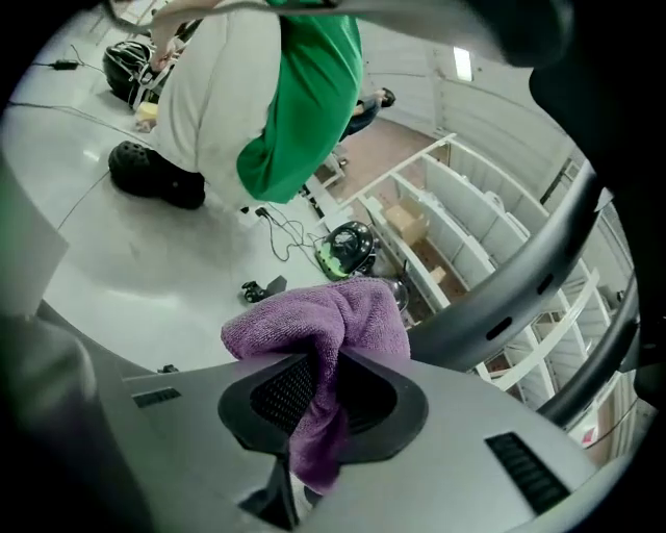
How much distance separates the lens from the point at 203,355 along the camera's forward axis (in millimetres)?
214

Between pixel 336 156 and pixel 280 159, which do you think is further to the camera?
pixel 336 156

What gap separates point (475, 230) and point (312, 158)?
5.938 feet

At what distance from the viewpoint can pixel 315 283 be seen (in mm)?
838

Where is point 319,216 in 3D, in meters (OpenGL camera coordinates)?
(-0.171, 0.842, -2.480)

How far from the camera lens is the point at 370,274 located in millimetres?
1208

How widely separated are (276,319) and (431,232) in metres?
1.756

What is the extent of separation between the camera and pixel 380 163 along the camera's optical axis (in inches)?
89.64

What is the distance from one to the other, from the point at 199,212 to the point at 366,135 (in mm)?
3596

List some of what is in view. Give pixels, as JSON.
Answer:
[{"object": "stand post", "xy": [519, 293]}]

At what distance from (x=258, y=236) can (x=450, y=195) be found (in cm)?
183.1

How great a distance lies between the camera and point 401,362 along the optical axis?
7.3cm

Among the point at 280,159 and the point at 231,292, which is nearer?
the point at 280,159

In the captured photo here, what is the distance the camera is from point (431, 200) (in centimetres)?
115.2

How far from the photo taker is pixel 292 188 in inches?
16.93

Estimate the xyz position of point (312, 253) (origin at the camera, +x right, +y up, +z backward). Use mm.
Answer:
(-123, 100, -1079)

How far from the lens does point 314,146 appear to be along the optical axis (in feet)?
1.097

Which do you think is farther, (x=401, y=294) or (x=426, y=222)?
(x=426, y=222)
